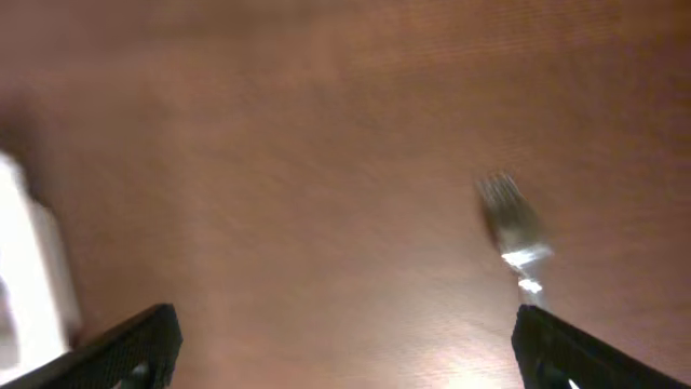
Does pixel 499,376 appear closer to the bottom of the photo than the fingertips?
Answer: Yes.
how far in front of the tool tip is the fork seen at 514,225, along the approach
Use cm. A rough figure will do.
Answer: Estimated 13 centimeters.
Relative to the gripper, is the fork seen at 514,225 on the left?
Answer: No.
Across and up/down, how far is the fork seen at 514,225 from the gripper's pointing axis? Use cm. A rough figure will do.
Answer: Move 11 centimeters right and 5 centimeters down.
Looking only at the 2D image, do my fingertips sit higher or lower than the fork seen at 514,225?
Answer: The fingertips are lower in the 2D image.
